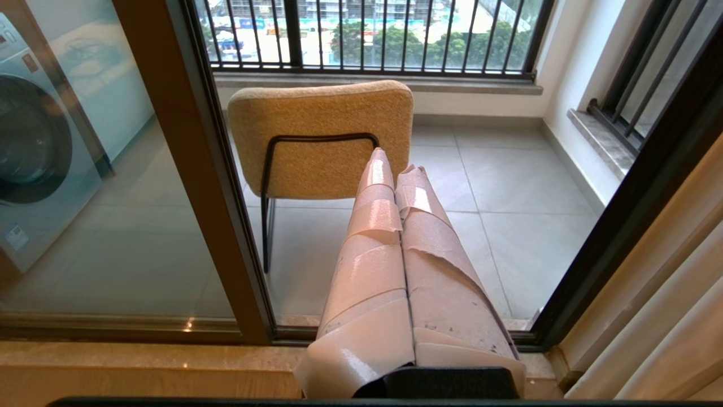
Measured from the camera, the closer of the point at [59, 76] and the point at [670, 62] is the point at [59, 76].
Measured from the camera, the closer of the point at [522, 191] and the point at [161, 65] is the point at [161, 65].
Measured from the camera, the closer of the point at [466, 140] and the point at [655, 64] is the point at [655, 64].
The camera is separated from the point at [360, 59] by 2.2 meters.
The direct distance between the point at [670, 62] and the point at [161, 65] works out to 1.8 meters.
